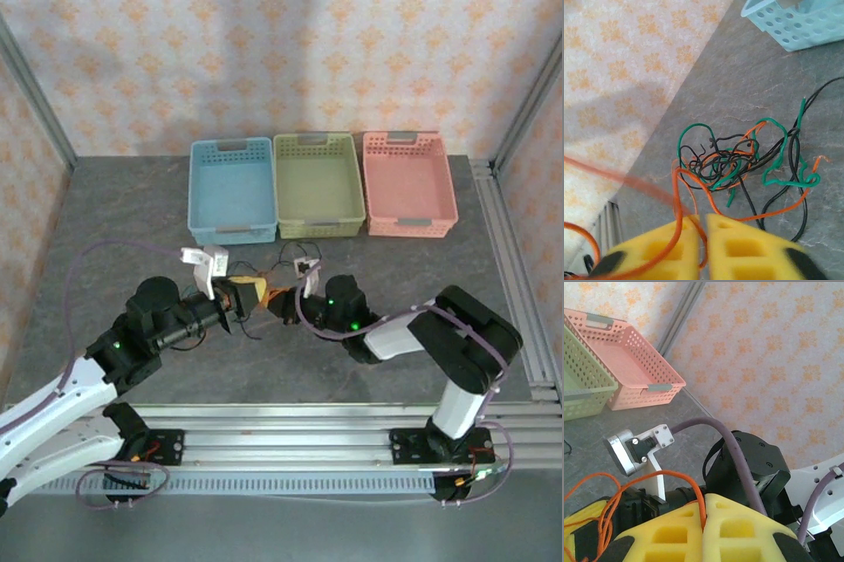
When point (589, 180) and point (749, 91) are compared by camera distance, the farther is point (589, 180).
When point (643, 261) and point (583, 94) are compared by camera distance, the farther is point (583, 94).
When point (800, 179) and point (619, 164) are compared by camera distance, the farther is point (619, 164).
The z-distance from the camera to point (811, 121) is 219mm.
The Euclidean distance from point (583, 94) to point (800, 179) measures 546mm.
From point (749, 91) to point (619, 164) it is 445mm.
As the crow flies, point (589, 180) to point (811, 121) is 578mm.
